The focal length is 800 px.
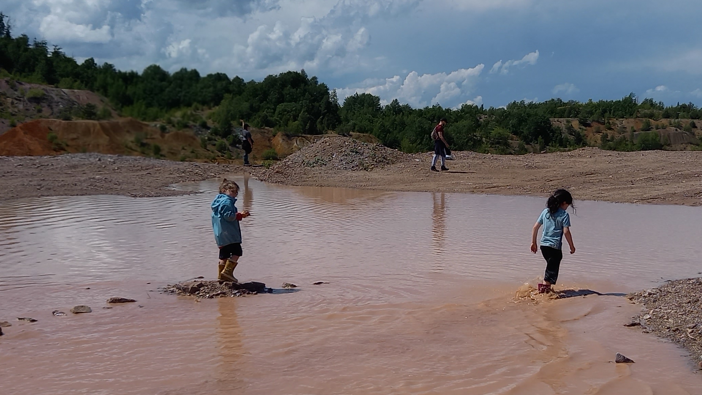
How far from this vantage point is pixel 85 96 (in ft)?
191

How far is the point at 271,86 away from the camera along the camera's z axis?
5636 centimetres

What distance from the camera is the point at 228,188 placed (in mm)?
10648

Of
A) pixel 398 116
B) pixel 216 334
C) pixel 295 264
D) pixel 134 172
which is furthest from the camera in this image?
pixel 398 116

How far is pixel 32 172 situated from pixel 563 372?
26.8 meters

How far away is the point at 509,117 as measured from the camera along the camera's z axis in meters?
45.6

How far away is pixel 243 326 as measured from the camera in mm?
9007

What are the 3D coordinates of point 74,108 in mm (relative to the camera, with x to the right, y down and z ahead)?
(-17479, -5573, 55141)

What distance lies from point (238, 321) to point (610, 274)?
18.1 feet

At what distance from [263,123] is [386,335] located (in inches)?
1718

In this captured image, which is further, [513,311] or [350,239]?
[350,239]

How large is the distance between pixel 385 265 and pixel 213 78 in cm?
5225

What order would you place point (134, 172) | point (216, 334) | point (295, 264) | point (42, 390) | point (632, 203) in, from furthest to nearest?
point (134, 172) > point (632, 203) > point (295, 264) > point (216, 334) > point (42, 390)

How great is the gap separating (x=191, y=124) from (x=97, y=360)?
139ft

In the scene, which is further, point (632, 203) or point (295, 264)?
point (632, 203)

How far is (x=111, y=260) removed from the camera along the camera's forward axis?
13492 mm

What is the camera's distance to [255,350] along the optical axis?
8.01 m

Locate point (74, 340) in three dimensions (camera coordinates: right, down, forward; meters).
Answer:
(-2.75, 1.46, 8.46)

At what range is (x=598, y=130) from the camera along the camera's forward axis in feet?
154

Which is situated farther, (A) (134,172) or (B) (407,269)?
(A) (134,172)

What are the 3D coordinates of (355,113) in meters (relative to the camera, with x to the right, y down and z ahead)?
(0.41, -5.58, 54.96)

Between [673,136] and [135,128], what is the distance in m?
29.8

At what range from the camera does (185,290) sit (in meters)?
10.8
